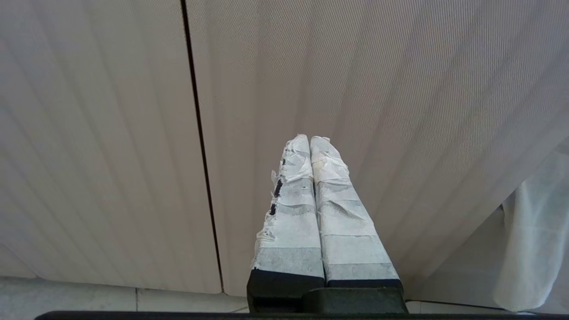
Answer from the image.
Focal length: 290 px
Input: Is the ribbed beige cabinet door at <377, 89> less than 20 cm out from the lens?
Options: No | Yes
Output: No
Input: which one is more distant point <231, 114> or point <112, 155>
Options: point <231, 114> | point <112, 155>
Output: point <112, 155>
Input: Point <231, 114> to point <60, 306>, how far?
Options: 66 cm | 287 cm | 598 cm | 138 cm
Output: 66 cm
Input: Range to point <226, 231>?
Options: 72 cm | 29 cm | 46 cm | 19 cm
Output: 46 cm
